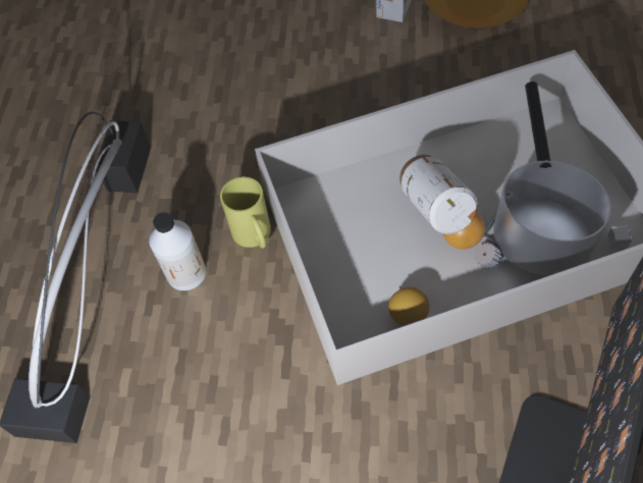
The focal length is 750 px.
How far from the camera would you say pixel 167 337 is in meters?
1.234

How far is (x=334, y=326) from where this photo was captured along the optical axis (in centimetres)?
122.1

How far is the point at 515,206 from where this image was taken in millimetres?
1307

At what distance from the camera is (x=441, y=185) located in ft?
3.853

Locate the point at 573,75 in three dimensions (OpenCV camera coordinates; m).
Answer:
(0.458, -0.301, 1.365)

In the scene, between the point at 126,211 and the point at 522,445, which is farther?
the point at 126,211

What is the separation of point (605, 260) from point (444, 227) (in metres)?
0.244

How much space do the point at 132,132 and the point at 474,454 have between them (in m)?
0.807

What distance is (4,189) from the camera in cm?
141.6

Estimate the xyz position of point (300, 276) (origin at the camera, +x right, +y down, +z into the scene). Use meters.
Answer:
(-0.034, 0.056, 1.204)

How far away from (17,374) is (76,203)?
336mm

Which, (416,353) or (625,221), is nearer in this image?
(416,353)

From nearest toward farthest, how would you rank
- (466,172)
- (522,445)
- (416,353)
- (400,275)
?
1. (522,445)
2. (416,353)
3. (400,275)
4. (466,172)

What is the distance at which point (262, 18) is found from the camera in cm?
161.1

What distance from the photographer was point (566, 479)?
3.500 ft

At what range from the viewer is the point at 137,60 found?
5.151 ft

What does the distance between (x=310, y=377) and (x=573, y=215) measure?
0.532 meters
